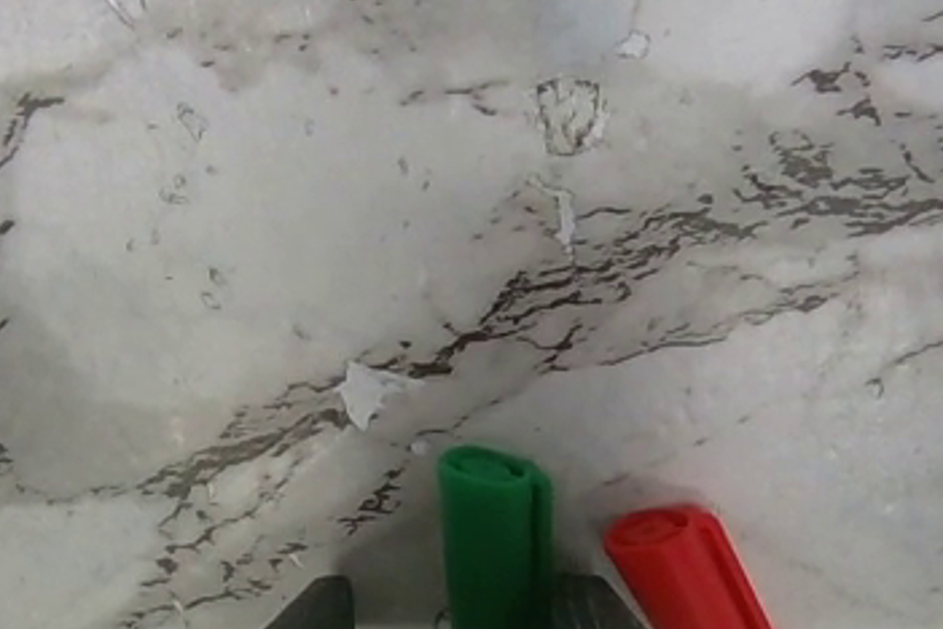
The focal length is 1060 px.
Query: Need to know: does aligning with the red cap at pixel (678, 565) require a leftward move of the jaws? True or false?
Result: false
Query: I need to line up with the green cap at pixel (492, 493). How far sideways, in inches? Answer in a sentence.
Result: That's 0.2 inches right.
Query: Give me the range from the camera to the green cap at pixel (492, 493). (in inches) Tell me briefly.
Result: Roughly 5.3 inches from the viewpoint.
